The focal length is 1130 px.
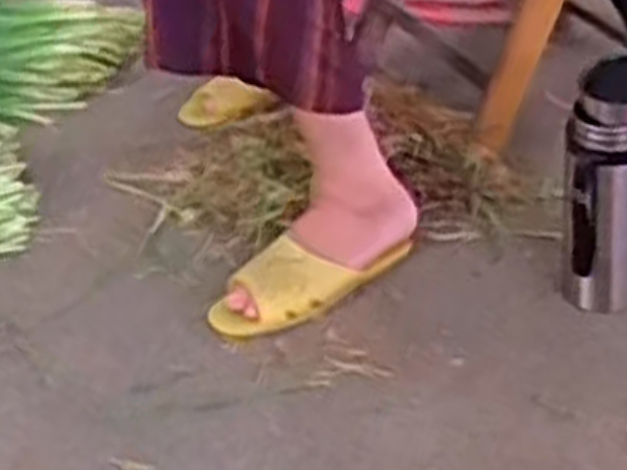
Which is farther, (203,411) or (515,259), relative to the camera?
(515,259)

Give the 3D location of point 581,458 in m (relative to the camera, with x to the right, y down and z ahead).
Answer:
(0.233, 0.195, 0.963)

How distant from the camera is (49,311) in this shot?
1.201 metres

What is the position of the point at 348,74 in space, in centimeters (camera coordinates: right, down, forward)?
(3.5, -15.6, 110.2)

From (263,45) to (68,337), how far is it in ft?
1.156

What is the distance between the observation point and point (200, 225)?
1.270m

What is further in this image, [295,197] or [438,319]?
[295,197]

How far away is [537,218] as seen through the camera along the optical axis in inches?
47.19

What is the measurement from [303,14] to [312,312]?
0.953ft

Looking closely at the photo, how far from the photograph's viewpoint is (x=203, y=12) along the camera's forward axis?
1.101 metres

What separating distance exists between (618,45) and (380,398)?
58.4cm

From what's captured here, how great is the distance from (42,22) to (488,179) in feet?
2.029

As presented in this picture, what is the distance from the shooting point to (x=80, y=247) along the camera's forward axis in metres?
1.271

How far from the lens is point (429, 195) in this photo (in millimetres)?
1233

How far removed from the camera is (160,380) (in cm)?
108.8

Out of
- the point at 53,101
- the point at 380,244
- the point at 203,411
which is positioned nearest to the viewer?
the point at 203,411

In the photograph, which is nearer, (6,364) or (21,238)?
(6,364)

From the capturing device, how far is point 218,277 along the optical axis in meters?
1.205

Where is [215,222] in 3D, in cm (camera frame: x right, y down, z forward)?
(-10.8, -1.4, 126.8)

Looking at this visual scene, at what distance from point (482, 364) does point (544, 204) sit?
235mm

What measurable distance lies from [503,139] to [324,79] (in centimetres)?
25.1

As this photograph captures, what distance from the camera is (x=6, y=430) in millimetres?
1063

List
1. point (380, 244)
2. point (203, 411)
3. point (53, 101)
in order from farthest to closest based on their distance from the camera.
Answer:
point (53, 101)
point (380, 244)
point (203, 411)
